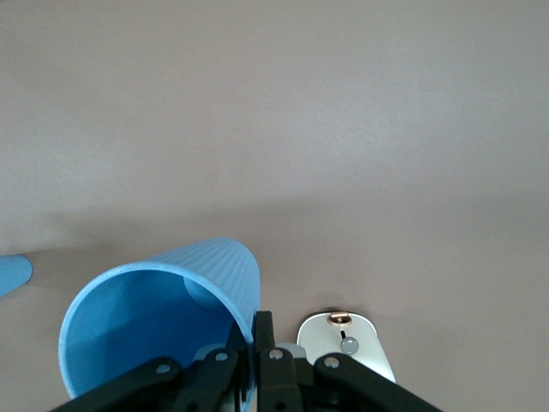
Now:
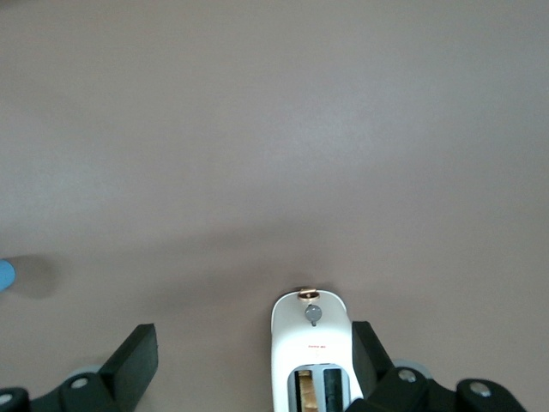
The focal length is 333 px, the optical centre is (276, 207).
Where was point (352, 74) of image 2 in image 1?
[408, 82]
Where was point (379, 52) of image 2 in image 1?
[440, 60]
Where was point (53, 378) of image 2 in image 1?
hidden
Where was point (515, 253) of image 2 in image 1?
out of view
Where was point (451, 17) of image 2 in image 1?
[528, 24]
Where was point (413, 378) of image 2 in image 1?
on the gripper
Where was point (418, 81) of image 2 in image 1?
[480, 94]
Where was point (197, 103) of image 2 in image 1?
[234, 103]
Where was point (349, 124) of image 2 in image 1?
[399, 137]
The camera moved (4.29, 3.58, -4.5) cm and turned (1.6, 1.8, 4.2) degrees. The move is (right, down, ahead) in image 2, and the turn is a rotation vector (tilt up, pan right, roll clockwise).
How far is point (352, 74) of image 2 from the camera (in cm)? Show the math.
Same point in image 1: (408, 82)
Lens distortion: small
With the camera's turn undone = (408, 82) rotated by (-1.6, -1.8, -4.2) degrees = (386, 85)
Disparity in x = 386 - 352 = 34 px
Pixels from centre = 386 - 276 = 110 px
Depth = (focal length × move right - pixels from centre × move ahead) / disparity = (333 × 4.29 - 110 × (-4.5)) / 34 = (1428.57 - (-495)) / 34 = 1923.57 / 34 = 56.6 cm
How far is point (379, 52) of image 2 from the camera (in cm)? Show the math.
Same point in image 1: (440, 60)
Lens distortion: small
With the camera's turn undone = (440, 60) rotated by (-1.6, -1.8, -4.2) degrees = (415, 62)
Disparity in x = 415 - 379 = 36 px
Pixels from centre = 415 - 276 = 139 px
Depth = (focal length × move right - pixels from centre × move ahead) / disparity = (333 × 4.29 - 139 × (-4.5)) / 36 = (1428.57 - (-625.5)) / 36 = 2054.07 / 36 = 57.1 cm
